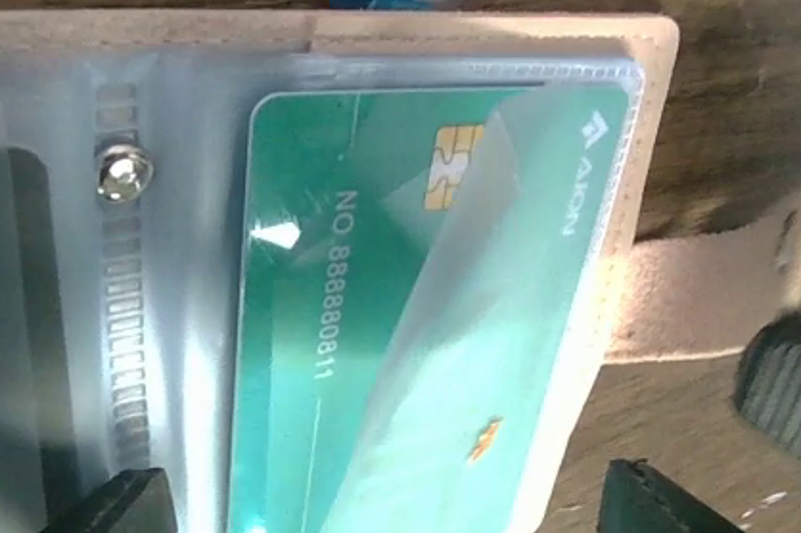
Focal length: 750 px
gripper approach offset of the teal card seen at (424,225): 0.6 inches
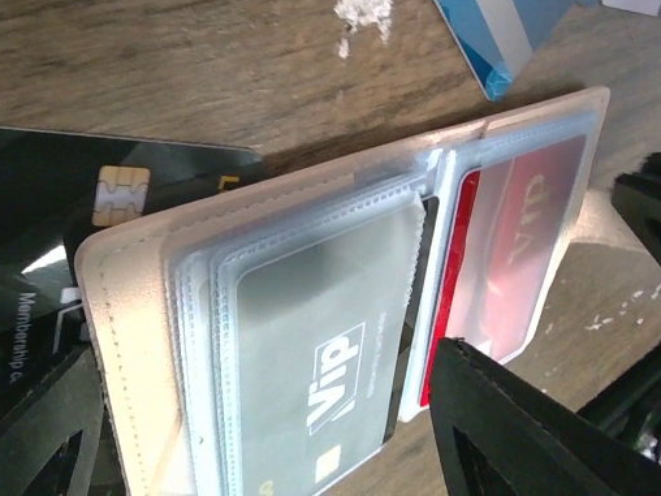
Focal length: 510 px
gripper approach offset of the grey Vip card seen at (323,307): 0.6 inches
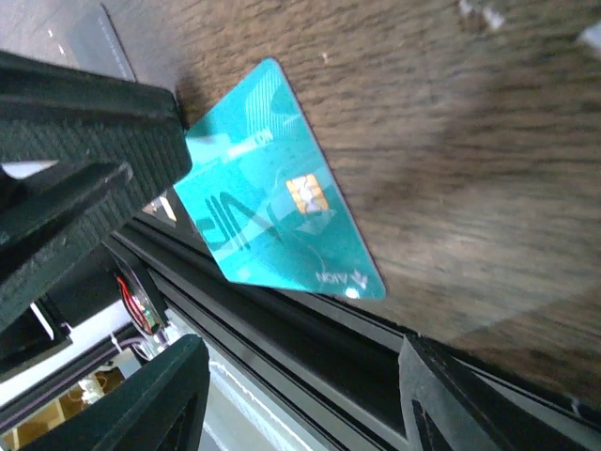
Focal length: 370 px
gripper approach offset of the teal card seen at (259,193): 0.7 inches
